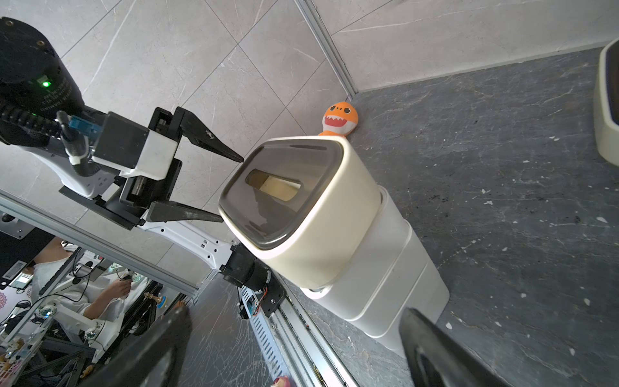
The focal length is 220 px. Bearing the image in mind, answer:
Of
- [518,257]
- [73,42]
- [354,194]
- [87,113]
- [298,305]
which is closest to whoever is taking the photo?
[354,194]

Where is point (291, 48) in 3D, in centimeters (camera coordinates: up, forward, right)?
(50.4, 80.6, -2.4)

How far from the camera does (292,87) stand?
844 mm

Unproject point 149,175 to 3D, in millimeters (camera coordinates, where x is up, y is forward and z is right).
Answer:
(13, 167, -115)

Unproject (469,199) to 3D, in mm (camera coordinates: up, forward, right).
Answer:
(-10, 389, 307)

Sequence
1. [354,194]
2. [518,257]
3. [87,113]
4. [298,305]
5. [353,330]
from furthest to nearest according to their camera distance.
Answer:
[298,305]
[353,330]
[518,257]
[87,113]
[354,194]

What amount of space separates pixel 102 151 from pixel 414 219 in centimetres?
47.0

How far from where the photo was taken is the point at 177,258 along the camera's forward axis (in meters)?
0.79

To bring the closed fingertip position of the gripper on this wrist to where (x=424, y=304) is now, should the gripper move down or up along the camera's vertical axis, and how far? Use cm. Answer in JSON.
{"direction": "down", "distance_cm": 8.4}

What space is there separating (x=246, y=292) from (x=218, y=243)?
0.635ft

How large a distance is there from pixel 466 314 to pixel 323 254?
0.28 m

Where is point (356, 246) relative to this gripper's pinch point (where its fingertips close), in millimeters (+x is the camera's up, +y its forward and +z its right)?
(9, 90, 49)

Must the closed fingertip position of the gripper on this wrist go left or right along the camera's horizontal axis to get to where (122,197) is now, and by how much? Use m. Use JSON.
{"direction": "left", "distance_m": 0.181}

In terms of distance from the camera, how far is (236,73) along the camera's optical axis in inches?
29.14

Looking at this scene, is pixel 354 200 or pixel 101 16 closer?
pixel 354 200

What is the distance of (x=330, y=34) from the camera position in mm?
826

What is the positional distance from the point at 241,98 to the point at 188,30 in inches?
8.87

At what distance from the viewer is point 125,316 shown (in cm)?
112.3

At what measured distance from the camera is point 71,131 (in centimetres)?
15.7

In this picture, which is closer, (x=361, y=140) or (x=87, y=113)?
(x=87, y=113)

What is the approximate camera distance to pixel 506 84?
473 mm

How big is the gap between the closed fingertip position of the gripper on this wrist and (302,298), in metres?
0.44

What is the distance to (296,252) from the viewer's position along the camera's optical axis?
158 millimetres

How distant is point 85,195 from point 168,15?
54.1 cm

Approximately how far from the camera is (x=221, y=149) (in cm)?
26.3

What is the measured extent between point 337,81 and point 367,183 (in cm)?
87.4

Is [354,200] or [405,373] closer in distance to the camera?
[354,200]
